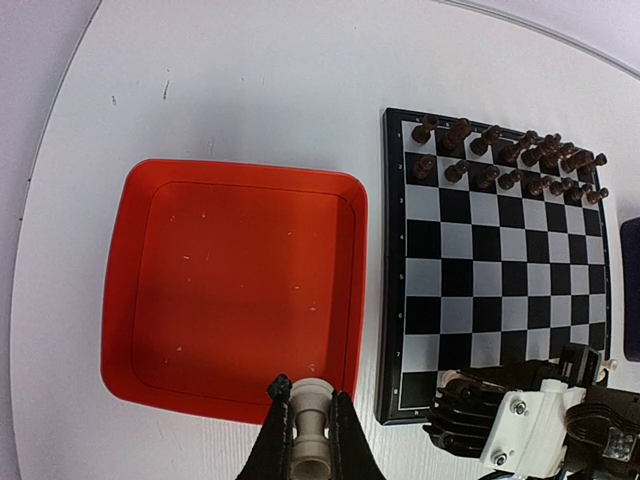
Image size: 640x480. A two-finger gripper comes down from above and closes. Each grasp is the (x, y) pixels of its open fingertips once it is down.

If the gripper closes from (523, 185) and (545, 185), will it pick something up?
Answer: Yes

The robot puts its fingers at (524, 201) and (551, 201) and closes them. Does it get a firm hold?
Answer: No

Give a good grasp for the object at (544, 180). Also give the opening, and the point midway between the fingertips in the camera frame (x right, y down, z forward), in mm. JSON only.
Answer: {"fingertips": [[523, 180], [547, 192]], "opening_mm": 34, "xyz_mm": [227, -48, 289]}

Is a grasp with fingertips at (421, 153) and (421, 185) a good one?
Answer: Yes

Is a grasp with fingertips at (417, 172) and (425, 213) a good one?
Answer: No

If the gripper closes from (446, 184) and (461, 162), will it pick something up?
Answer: Yes

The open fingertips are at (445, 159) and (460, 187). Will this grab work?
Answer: Yes

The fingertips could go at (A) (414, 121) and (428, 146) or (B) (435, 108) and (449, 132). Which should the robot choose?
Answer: A

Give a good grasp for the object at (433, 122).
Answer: [[418, 117], [426, 149]]

